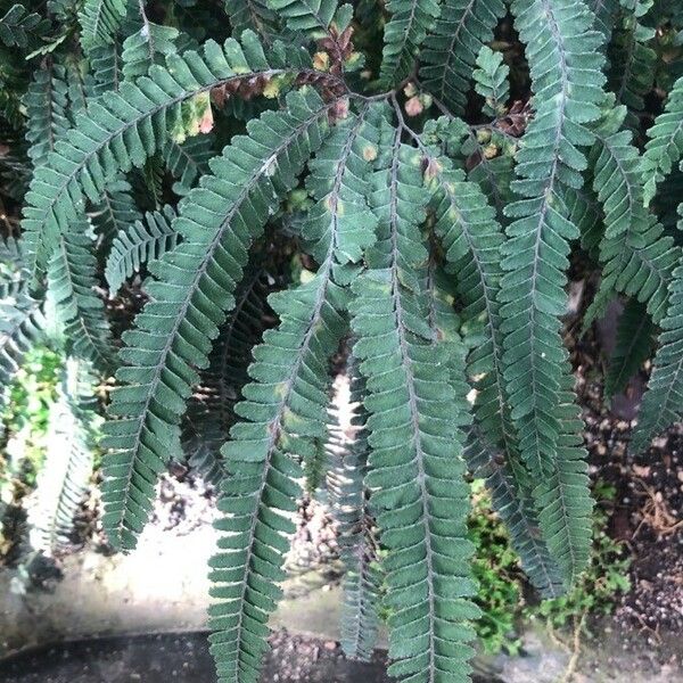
the fern frond at x=414, y=439 observed depth: 430 mm.
the spot at pixel x=157, y=113–the fern frond at x=414, y=439 distance: 194 mm.
the spot at pixel x=594, y=211 → the spot at pixel x=133, y=447 length: 255 mm.
